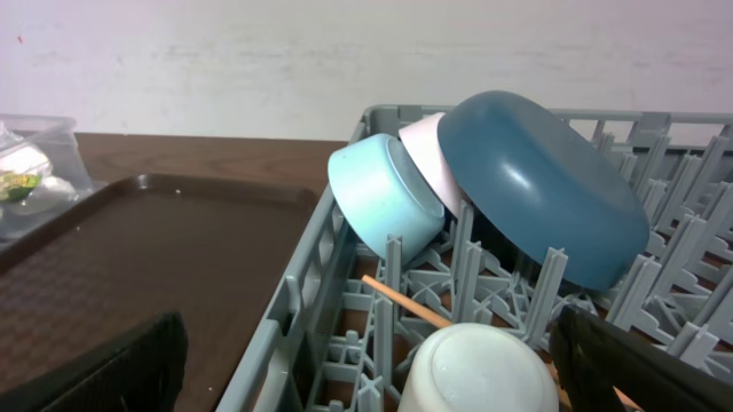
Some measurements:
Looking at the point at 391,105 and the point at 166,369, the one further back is the point at 391,105.
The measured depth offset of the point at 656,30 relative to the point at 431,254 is 0.12 m.
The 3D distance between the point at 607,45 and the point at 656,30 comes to 0.06 m.
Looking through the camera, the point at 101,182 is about 0.52 m away.
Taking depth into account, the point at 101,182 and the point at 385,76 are 0.44 m apart.
